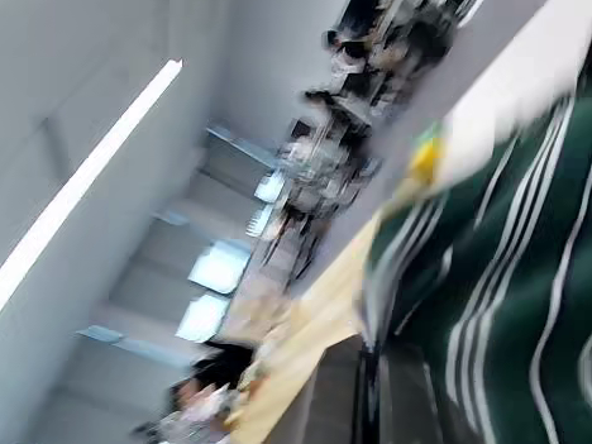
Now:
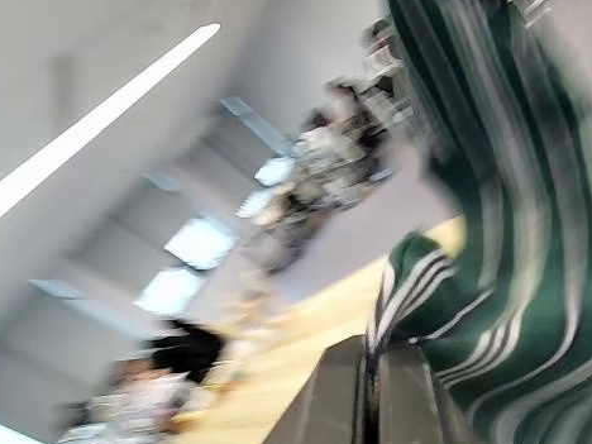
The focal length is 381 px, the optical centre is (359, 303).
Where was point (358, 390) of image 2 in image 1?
on the gripper
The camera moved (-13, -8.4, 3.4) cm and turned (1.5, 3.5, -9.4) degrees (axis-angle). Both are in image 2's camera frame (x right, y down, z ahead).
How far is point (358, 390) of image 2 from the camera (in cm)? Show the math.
In image 1: it moves with the camera, so can't triangulate
Depth by eye: about 7.0 cm
